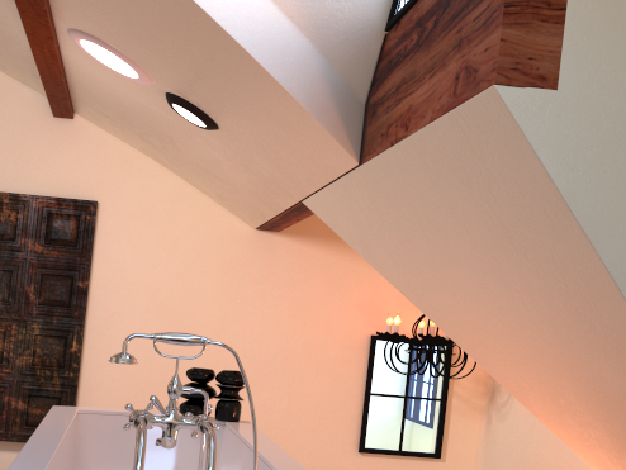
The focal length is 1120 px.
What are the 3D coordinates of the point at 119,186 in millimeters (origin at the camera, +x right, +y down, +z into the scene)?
(-1013, -253, 5869)

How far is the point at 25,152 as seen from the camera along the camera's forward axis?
19.0 ft

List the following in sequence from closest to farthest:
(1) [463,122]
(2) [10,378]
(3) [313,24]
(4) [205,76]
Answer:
(1) [463,122]
(3) [313,24]
(4) [205,76]
(2) [10,378]

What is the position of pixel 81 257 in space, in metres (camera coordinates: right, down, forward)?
(-1.19, 0.12, 5.75)

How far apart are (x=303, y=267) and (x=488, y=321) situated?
290cm

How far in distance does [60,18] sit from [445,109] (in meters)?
1.89

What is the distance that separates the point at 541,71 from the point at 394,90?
2.89 feet

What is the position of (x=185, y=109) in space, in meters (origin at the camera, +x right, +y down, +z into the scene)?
(-0.47, -0.45, 4.12)

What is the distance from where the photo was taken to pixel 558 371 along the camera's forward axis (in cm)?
286

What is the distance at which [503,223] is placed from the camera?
2.61m

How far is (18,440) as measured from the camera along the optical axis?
5.62 meters

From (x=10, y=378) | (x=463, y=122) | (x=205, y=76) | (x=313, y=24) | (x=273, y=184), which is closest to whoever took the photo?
(x=463, y=122)

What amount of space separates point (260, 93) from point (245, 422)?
1590 mm

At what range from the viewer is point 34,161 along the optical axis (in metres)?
5.81

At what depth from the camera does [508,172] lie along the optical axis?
7.93 feet

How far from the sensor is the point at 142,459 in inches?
94.0

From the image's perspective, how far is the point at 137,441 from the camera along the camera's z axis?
2418 millimetres

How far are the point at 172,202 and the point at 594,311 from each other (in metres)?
3.75

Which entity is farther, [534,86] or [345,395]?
[345,395]

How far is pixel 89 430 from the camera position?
4.34 m

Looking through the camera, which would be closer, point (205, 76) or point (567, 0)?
point (567, 0)

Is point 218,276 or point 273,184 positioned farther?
point 218,276

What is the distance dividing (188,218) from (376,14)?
2836 millimetres
